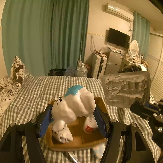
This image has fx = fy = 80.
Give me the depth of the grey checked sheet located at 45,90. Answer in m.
0.446 meters
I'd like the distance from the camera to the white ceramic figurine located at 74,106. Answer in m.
0.086 meters
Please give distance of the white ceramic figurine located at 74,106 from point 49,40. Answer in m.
2.056 meters
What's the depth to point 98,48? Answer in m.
1.969 meters
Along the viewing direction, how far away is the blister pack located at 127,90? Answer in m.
0.113 meters
